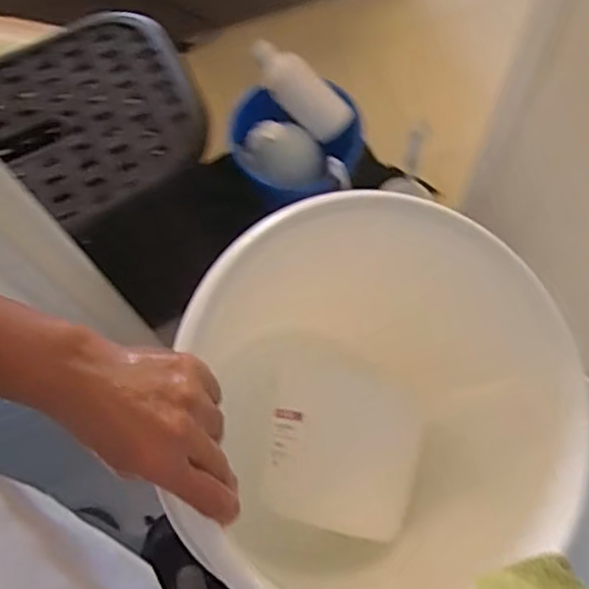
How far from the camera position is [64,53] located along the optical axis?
911mm

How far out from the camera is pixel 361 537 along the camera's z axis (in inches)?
22.48

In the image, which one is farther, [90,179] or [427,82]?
[427,82]

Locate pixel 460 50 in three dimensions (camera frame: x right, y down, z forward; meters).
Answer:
(0.419, -0.613, 1.475)

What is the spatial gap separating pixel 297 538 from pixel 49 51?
75.9cm

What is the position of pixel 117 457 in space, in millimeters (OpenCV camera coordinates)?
(-94, 86, 359)

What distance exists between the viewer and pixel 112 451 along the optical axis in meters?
0.36

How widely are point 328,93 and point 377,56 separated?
468 mm

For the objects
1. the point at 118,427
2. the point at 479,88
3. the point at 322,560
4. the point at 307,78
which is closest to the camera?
the point at 118,427

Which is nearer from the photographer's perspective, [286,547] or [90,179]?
[286,547]

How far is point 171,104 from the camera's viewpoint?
862 millimetres

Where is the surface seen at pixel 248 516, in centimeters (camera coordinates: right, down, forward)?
(-3.8, 19.0, 57.4)

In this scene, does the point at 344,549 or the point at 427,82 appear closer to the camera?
the point at 344,549

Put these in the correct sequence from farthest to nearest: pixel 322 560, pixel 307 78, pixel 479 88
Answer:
pixel 479 88
pixel 307 78
pixel 322 560

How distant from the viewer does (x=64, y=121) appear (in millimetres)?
896

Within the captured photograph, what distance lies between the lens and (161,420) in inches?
13.95

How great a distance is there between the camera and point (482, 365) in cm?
51.3

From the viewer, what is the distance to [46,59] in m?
0.91

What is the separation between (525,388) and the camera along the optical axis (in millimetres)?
485

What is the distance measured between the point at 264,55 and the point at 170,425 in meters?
0.93

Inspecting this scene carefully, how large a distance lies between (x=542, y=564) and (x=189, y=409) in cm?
24.9

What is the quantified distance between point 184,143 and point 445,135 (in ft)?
2.84

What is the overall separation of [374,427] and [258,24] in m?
1.30
